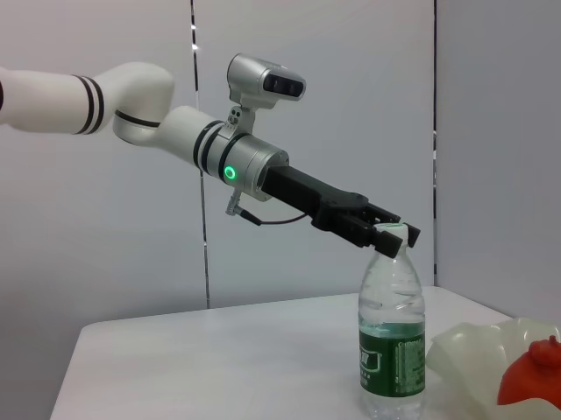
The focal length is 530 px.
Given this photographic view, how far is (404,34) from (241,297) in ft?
1.695

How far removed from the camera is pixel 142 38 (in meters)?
0.813

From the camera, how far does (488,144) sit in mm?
786

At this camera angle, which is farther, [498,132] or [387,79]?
[387,79]

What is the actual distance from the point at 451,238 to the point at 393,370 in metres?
0.479

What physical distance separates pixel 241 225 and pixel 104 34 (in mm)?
358

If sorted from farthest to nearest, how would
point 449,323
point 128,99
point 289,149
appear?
point 289,149 → point 449,323 → point 128,99

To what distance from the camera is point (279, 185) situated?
1.688ft

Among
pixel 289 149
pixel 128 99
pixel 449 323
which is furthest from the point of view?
pixel 289 149

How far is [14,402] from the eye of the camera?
826mm

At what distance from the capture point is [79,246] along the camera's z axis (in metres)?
0.826

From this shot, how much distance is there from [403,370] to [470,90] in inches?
20.17

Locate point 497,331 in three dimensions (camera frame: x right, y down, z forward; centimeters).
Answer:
(22.2, 12.7, 56.4)

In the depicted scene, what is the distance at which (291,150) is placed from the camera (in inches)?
34.62

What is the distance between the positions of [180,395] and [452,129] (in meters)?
0.594

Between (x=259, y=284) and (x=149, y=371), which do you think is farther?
(x=259, y=284)

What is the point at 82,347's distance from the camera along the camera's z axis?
0.696m

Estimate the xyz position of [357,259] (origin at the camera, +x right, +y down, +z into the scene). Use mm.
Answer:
(123, 84, 925)

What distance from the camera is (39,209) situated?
807 millimetres

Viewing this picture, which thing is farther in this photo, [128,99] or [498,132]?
[498,132]

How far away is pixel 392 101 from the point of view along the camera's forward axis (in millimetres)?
900

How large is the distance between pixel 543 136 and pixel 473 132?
14.6 cm

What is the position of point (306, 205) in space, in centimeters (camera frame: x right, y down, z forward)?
(1.9, -0.6, 50.1)
